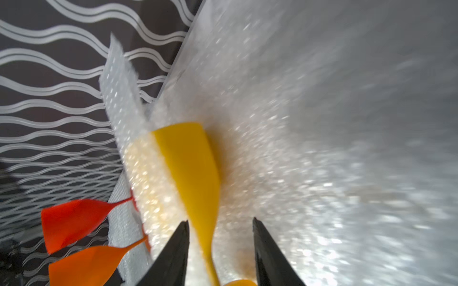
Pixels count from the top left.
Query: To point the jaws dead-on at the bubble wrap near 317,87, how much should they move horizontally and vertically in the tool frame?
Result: It's 6.2 centimeters to the right and 7.0 centimeters up.
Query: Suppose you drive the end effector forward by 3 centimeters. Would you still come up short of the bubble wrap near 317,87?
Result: yes
